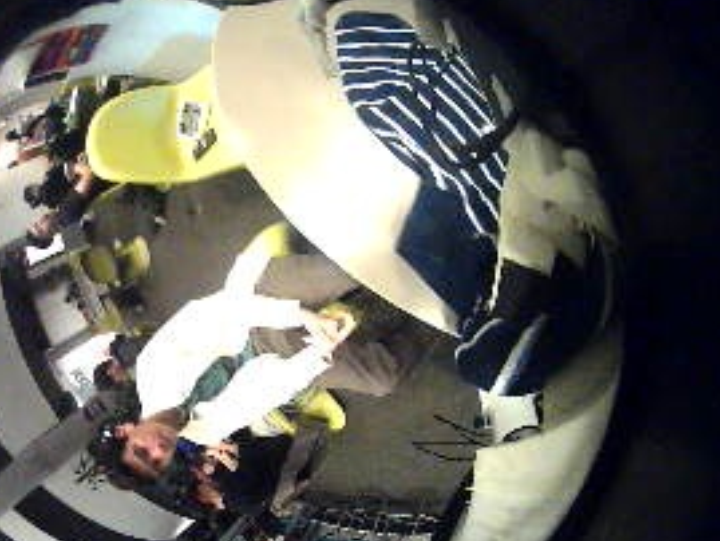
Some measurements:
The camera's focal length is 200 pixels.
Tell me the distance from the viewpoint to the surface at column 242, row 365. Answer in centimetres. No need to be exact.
From the viewpoint of this photo, the surface at column 242, row 365 is 54 centimetres away.
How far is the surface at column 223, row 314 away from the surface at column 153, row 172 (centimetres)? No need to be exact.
The distance of the surface at column 223, row 314 from the surface at column 153, row 172 is about 64 centimetres.
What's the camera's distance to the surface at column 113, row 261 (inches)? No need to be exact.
Along the camera's viewing axis, the surface at column 113, row 261 is 38 inches out.
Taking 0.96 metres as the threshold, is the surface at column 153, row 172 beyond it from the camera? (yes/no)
no
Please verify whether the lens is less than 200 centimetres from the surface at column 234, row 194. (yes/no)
yes
